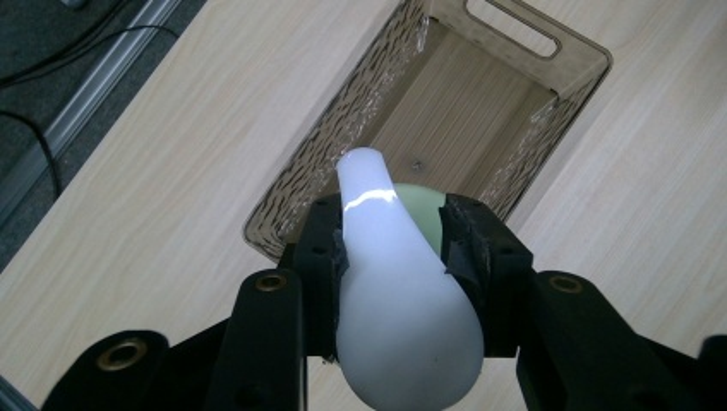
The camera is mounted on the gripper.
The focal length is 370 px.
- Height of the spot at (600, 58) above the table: 7cm.
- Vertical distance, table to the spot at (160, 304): 0cm.
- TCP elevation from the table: 23cm.
